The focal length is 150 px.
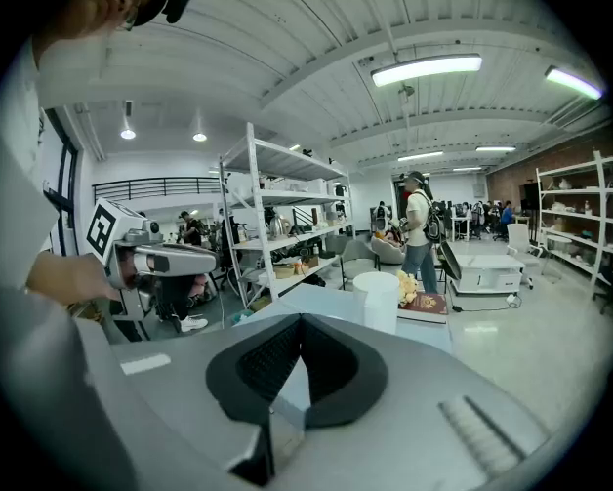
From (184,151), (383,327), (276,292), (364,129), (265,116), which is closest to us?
(383,327)

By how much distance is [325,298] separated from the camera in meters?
0.783

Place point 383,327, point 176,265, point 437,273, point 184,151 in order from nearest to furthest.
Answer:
point 176,265
point 383,327
point 437,273
point 184,151

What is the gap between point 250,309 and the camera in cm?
155.0

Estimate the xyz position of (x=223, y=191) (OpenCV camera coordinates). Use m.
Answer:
(-0.844, -0.544, 1.327)

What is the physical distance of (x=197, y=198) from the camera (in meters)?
5.591

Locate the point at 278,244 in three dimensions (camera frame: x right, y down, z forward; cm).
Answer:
(-22.8, -0.8, 119.9)

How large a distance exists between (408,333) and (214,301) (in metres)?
2.152

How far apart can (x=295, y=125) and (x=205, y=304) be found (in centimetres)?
306.5

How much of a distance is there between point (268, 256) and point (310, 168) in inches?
54.69

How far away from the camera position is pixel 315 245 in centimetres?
180.6

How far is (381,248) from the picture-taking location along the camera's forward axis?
9.401ft

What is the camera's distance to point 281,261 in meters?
1.657

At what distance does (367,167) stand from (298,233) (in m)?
4.310

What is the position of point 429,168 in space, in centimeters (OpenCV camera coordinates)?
(412.2, -255.4, 380.5)

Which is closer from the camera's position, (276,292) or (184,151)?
(276,292)

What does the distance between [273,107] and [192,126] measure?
4.676m

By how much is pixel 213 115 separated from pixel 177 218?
430.0cm

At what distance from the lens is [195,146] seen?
4788 mm

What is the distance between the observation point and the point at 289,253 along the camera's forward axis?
8.588 feet

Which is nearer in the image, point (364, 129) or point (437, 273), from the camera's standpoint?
point (437, 273)

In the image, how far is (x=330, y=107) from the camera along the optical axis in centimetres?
180.7

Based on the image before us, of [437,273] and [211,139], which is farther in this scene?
[211,139]
